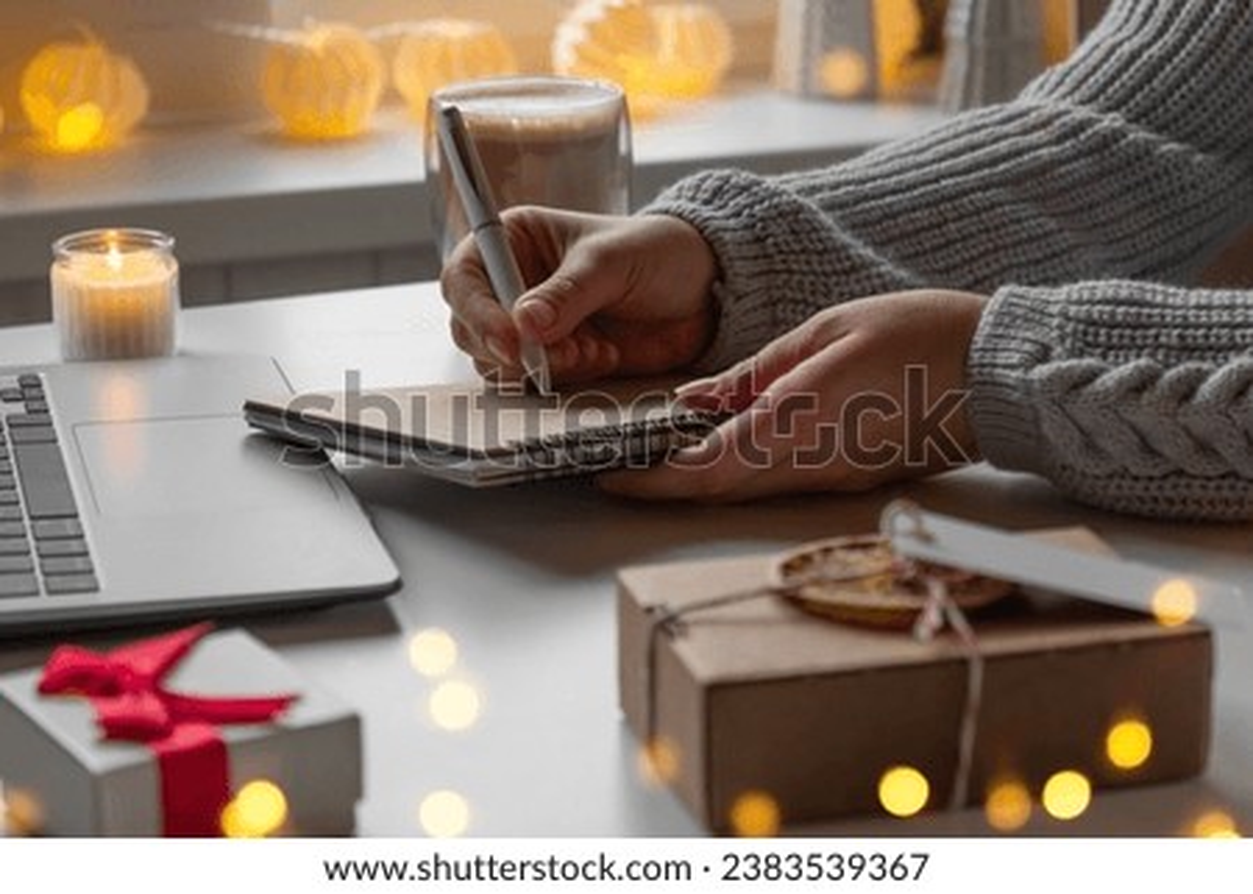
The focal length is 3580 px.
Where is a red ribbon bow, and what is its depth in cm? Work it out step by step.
Position in the image: (162, 719)
Edges: (79, 647), (229, 797)
Size in the image = sqrt((229 - 79)^2 + (797 - 647)^2) = 212 px
Real size: about 6.6 cm
Distance = focal length * real size / size in the image = 3580 * 6.6 / 212 = 111.5 cm
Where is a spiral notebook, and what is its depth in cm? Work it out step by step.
Position in the image: (491, 430)
Edges: (246, 419), (714, 424)
Size in the image = sqrt((714 - 246)^2 + (424 - 419)^2) = 468 px
Real size: about 18.6 cm
Distance = focal length * real size / size in the image = 3580 * 18.6 / 468 = 142.3 cm
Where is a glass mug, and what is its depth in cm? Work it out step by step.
Position in the image: (533, 149)
Edges: (427, 162), (630, 135)
Size in the image = sqrt((630 - 427)^2 + (162 - 135)^2) = 205 px
Real size: about 9.7 cm
Distance = focal length * real size / size in the image = 3580 * 9.7 / 205 = 169.4 cm
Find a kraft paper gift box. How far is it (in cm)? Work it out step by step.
Position in the image: (892, 697)
Edges: (619, 686), (1209, 703)
Size in the image = sqrt((1209 - 619)^2 + (703 - 686)^2) = 590 px
Real size: about 18.5 cm
Distance = focal length * real size / size in the image = 3580 * 18.5 / 590 = 112.3 cm
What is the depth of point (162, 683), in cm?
114.2
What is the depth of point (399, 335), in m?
1.700
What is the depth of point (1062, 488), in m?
1.417
